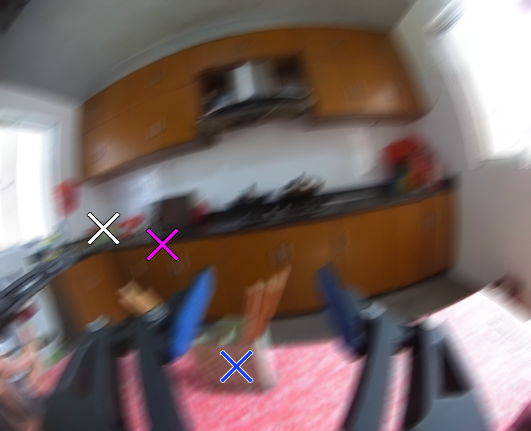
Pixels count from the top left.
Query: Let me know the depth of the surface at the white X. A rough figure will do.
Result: 1.8 m
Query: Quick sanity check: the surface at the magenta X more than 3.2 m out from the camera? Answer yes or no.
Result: no
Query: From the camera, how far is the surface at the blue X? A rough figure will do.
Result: 0.3 m
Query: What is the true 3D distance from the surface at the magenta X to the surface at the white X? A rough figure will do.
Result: 1.1 m
